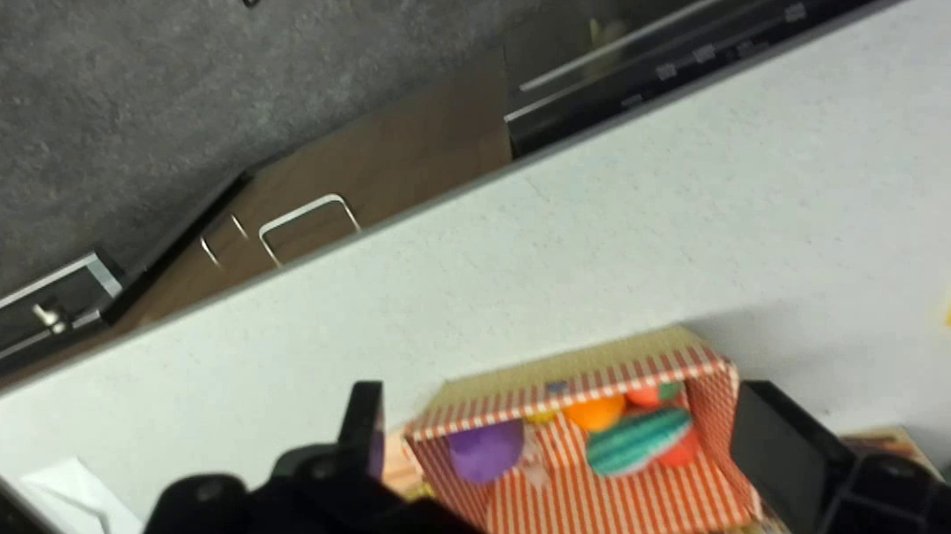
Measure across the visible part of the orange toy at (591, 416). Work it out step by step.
True span: about 4.7 cm
Edges: (571, 421), (624, 409)
Span in the image = sqrt((624 - 571)^2 + (421 - 409)^2) = 54 px
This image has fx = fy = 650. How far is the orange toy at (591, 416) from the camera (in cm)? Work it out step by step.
Distance from the camera = focal length * true span / span in the image = 650 * 4.7 / 54 = 56.6 cm
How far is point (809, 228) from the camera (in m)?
0.53
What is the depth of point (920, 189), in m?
0.50
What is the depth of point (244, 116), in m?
1.44
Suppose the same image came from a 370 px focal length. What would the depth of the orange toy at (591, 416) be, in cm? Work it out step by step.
Distance from the camera = focal length * true span / span in the image = 370 * 4.7 / 54 = 32.2 cm
